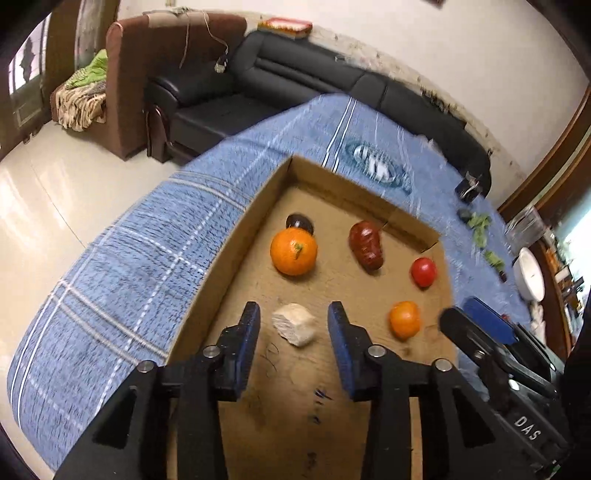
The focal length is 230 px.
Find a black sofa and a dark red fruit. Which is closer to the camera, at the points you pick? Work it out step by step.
Black sofa: pixel (296, 85), depth: about 104.9 cm
Dark red fruit: pixel (366, 244), depth: about 20.0 cm
Compare the depths: 20.0 < 104.9
Closer to the camera: dark red fruit
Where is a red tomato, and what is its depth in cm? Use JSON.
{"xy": [424, 271], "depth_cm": 21.2}
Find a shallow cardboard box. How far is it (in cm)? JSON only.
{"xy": [229, 244], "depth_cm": 14.2}
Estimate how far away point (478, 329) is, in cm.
9.2
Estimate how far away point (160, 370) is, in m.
0.066
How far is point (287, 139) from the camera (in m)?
0.284
